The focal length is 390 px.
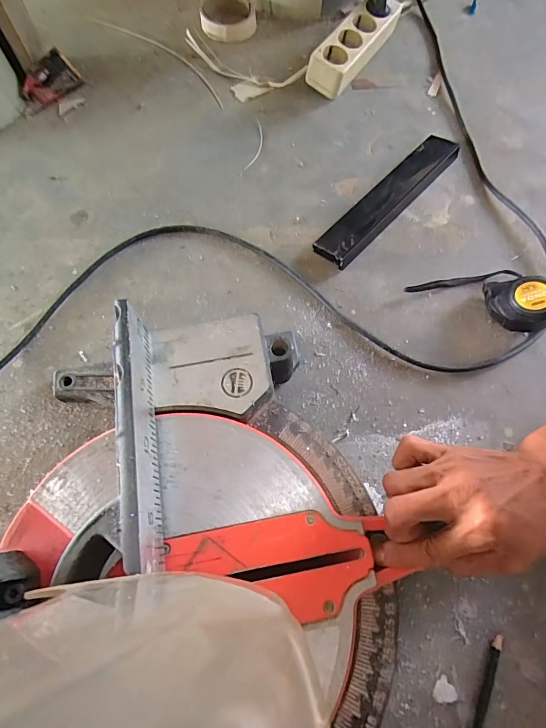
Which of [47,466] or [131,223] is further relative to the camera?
[131,223]

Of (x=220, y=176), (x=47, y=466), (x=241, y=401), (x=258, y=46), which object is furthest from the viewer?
(x=258, y=46)

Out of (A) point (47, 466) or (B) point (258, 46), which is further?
(B) point (258, 46)

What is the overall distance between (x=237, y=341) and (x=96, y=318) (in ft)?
0.64

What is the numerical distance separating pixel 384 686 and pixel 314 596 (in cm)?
7.9

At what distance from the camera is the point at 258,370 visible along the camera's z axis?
1.156 feet

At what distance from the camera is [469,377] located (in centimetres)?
42.0

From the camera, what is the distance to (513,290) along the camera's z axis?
1.395 feet

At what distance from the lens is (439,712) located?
0.31 metres

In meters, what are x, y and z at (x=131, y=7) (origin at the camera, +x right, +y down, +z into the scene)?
(-0.242, -0.609, 0.678)

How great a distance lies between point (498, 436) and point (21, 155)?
2.292ft

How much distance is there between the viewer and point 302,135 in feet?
1.84

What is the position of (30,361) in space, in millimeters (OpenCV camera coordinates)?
(-267, -3, 434)

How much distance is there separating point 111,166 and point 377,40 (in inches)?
17.55

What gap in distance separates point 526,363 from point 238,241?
1.173 ft

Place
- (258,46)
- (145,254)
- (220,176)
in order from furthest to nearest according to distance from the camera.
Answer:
(258,46)
(220,176)
(145,254)

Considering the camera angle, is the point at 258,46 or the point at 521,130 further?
the point at 258,46

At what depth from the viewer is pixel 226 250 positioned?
1.607ft

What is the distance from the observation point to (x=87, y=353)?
43.7 centimetres

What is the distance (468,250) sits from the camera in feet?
1.60

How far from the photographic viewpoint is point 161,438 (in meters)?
0.33

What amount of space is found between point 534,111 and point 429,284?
34.8cm

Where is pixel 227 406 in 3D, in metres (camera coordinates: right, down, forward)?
(-0.039, 0.037, 0.340)
